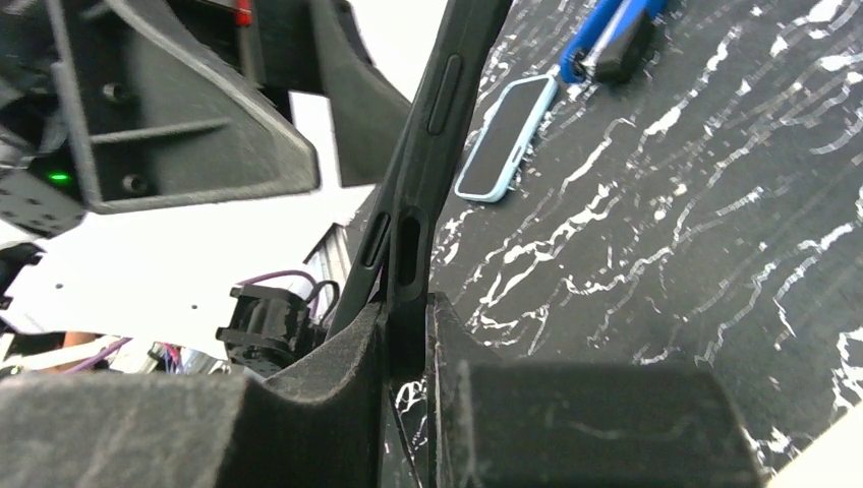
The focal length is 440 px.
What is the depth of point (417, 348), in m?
0.127
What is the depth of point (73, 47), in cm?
13.3
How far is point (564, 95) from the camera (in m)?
0.452
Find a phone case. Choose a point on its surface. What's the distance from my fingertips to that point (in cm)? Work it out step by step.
Where the fingertips would meet: at (408, 300), depth ≈ 14.9 cm
Phone case: at (519, 144), depth ≈ 44.9 cm
Ahead = object depth - fingertip depth = 44.9 - 14.9 = 30.0 cm
Right of the fingertips ≈ 9.7 cm
Down from the fingertips ≈ -12.3 cm
Distance = √(ahead² + right² + down²) = √(30.0² + 9.7² + (-12.3)²) = 33.8 cm
